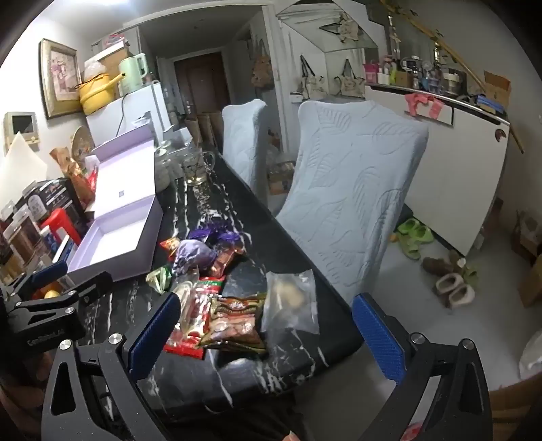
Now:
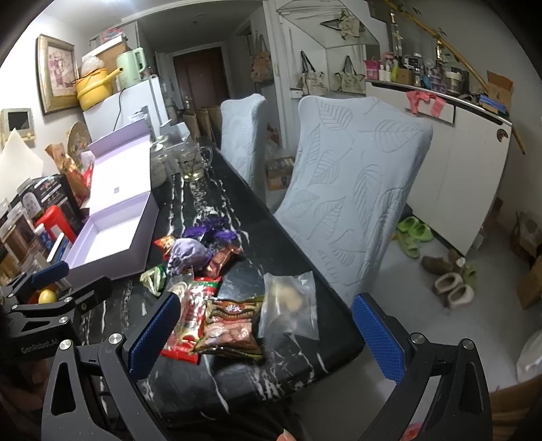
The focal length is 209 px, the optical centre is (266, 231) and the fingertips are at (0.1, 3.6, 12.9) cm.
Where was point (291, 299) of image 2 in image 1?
[292, 296]
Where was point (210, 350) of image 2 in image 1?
[215, 344]
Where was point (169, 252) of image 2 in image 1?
[175, 253]
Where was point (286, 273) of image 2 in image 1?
[287, 271]
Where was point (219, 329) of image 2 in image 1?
[223, 324]
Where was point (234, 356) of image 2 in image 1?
[238, 350]
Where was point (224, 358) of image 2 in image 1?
[228, 352]
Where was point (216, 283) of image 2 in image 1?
[220, 282]
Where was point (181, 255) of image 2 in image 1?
[186, 256]
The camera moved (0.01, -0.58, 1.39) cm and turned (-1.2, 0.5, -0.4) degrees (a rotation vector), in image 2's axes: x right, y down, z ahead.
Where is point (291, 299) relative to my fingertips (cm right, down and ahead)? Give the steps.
Same point in image 1: (292, 296)
Lens distortion: small
Corrected for the turn = (292, 296) rotated by (1.2, -0.5, 0.4) degrees = (290, 291)
Disparity in y = 291 - 299 = -8 px, too small to triangulate
Estimated depth ≈ 24.3 cm
Right of the camera ≈ 3.0 cm
Down from the camera ≈ 8.3 cm
From the fingertips = (right, down, depth) - fingertips = (3.0, 8.3, 24.3) - (0.1, 3.6, 12.9) = (2.9, 4.7, 11.4) cm
Would closing now pinch that exact spot? no
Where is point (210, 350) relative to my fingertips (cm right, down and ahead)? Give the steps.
Same point in image 1: (215, 344)
Lens distortion: too large to triangulate
Estimated depth ≈ 18.8 cm
Right of the camera ≈ -5.9 cm
Down from the camera ≈ 12.4 cm
From the fingertips = (right, down, depth) - fingertips = (-5.9, 12.4, 18.8) - (0.1, 3.6, 12.9) = (-6.0, 8.8, 5.9) cm
Would closing now pinch that exact spot? no
